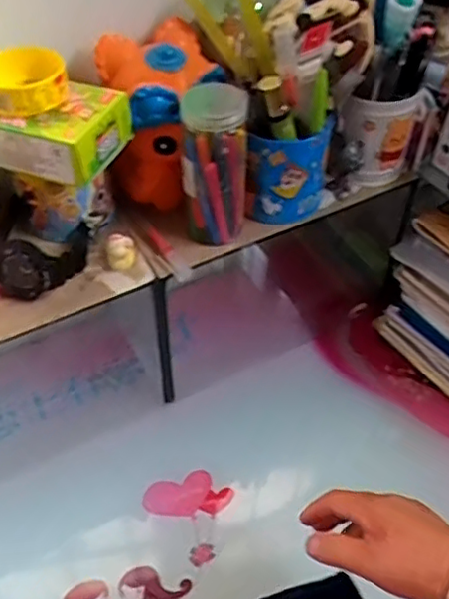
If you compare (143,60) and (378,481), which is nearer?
(143,60)

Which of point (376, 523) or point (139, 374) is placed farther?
point (139, 374)

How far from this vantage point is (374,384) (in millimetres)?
732

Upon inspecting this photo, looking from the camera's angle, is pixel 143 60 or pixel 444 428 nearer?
pixel 143 60

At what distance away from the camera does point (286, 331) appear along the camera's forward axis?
73.7cm

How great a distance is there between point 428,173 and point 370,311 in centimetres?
19.6

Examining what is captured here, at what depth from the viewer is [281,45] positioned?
1.577ft

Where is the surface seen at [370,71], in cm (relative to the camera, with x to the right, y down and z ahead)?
(13.1, -20.6, 55.2)

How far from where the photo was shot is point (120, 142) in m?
0.510

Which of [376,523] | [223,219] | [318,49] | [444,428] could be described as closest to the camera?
[376,523]

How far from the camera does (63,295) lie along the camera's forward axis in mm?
525

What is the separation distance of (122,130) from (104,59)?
0.072m

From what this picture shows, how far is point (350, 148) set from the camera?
0.601 metres

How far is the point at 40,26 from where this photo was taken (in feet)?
3.339

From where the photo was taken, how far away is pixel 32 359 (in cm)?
70.6

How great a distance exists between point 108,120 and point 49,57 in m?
0.076

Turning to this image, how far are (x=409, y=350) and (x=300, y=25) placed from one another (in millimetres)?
403

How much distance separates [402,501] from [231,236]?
26.4 cm

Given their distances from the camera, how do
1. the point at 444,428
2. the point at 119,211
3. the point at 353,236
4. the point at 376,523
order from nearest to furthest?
the point at 376,523
the point at 119,211
the point at 444,428
the point at 353,236

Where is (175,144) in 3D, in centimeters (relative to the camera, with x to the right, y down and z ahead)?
(-4.3, -13.7, 53.9)

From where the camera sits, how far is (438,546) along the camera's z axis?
1.346ft

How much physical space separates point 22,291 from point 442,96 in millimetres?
482

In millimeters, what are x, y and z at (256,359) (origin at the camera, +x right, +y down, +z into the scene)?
(39, 72, 755)
